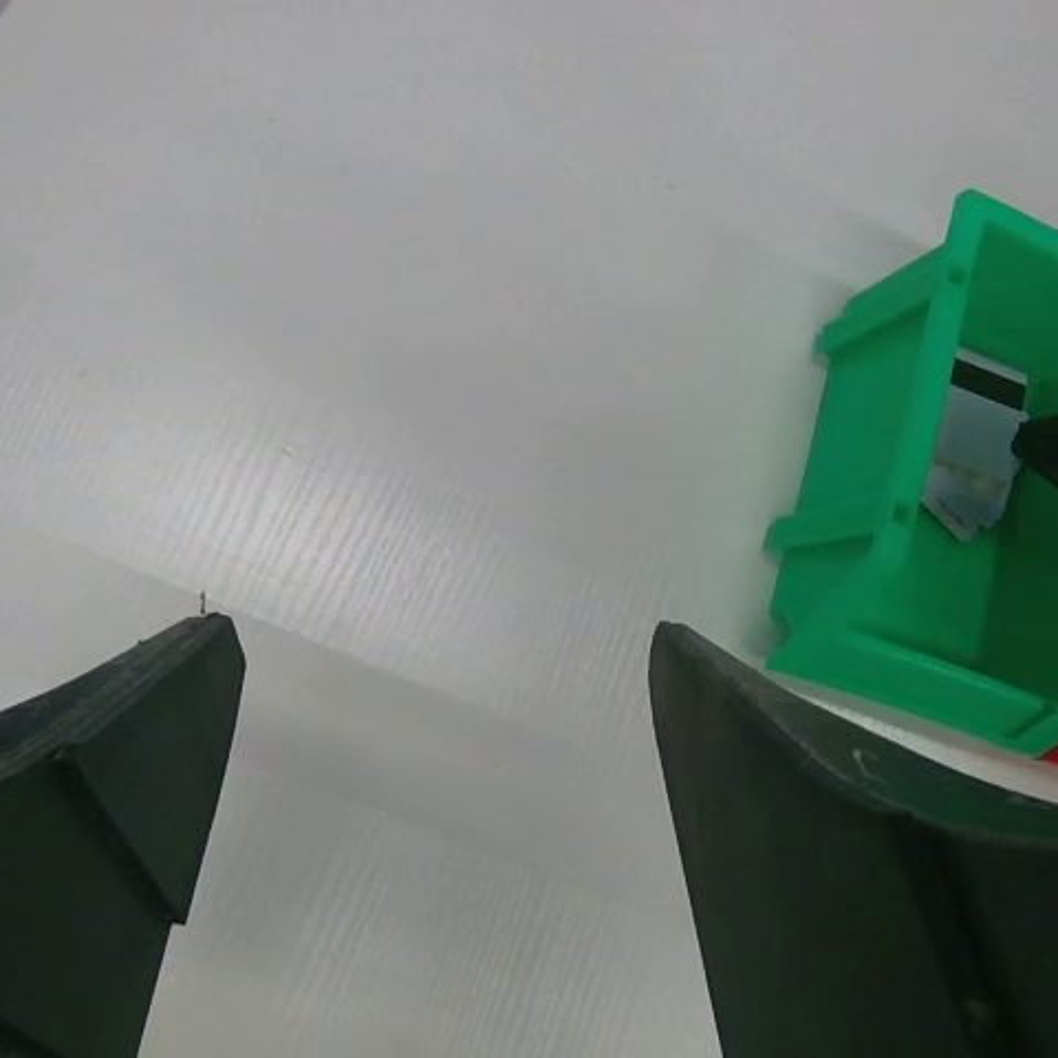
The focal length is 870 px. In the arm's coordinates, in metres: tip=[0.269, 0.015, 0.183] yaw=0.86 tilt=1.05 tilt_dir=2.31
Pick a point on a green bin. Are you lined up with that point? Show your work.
Green bin: pixel (1010, 633)
Spot straight below the gripper: (361, 647)
Offset right in the image ≈ 0.264 m
Offset up in the image ≈ 0.009 m
Image right, in the arm's axes = (cos(yaw), sin(yaw)) = (cos(0.86), sin(0.86)) = (0.652, 0.758)
Image up, in the arm's axes = (-sin(yaw), cos(yaw)) = (-0.758, 0.652)
Move = offset right × image right + offset up × image up = 0.264 × (0.652, 0.758) + 0.009 × (-0.758, 0.652) = (0.165, 0.206) m
Target = tip + move = (0.269, 0.015) + (0.165, 0.206) = (0.434, 0.221) m
Length of the move = √(0.165² + 0.206²) = 0.264 m
Lined up (within 0.02 m)? 0.264 ≥ 0.02, so no
